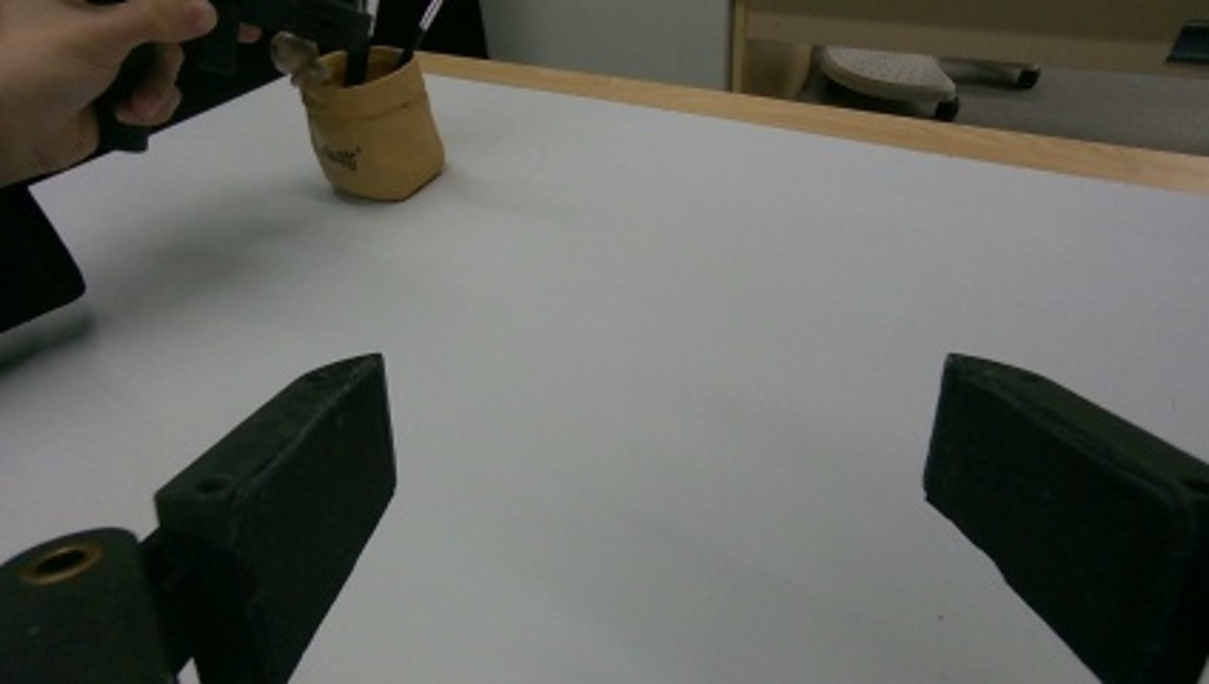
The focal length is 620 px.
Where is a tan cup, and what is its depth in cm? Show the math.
Position in the image: (374, 138)
Edge pixels: (312, 143), (429, 107)
Span in the image = √((429 − 312)² + (143 − 107)²) = 122 px
Real span ≈ 7.7 cm
Depth = focal length × real span ÷ span in the image = 620 × 7.7 ÷ 122 = 39.1 cm
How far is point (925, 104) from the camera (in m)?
1.727
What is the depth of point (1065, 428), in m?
0.075
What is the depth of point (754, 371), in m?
0.268
